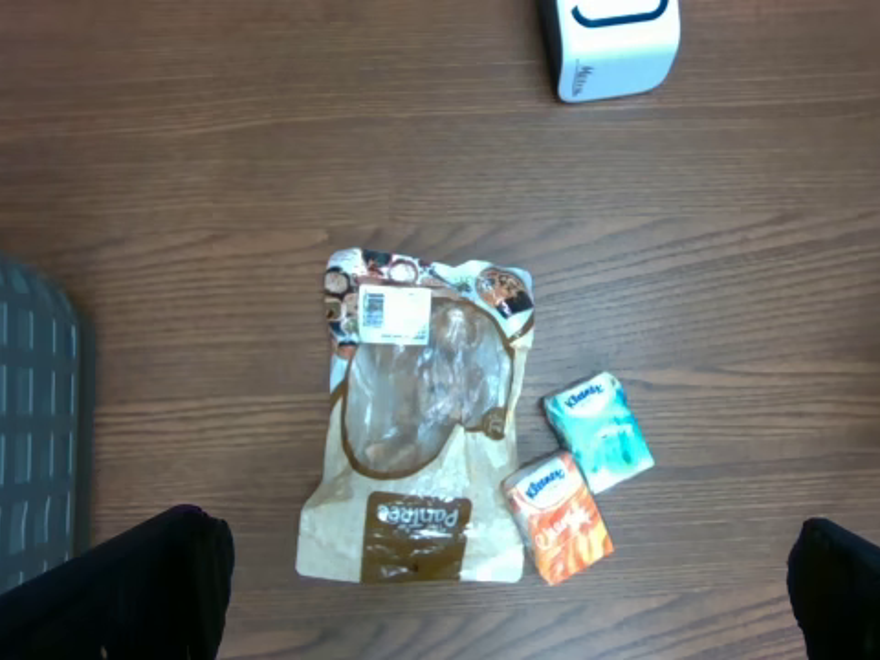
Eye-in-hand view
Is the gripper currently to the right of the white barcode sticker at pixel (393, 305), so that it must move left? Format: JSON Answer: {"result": true}
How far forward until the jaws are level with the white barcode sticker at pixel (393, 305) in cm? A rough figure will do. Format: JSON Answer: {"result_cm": 31}
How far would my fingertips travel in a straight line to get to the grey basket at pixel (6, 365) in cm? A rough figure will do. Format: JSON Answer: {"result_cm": 34}
